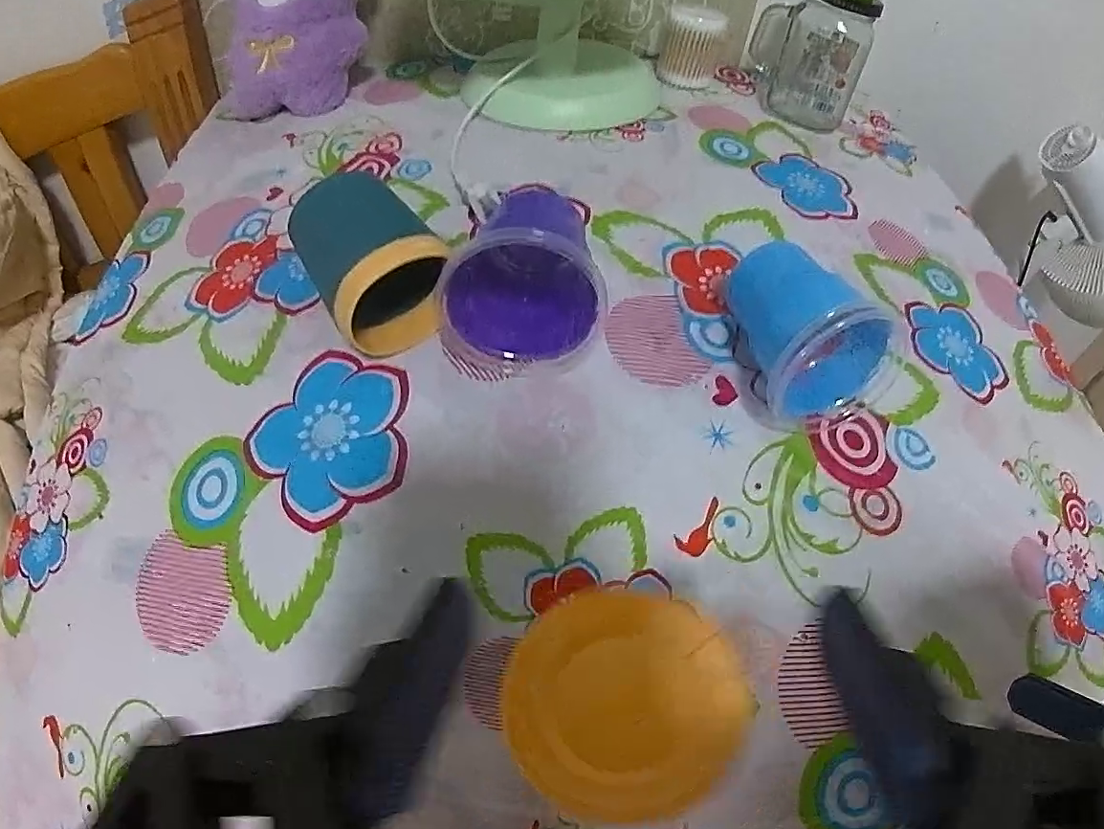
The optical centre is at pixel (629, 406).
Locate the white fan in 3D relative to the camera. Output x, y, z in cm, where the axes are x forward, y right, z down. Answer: [58.7, 61.0, -20.9]
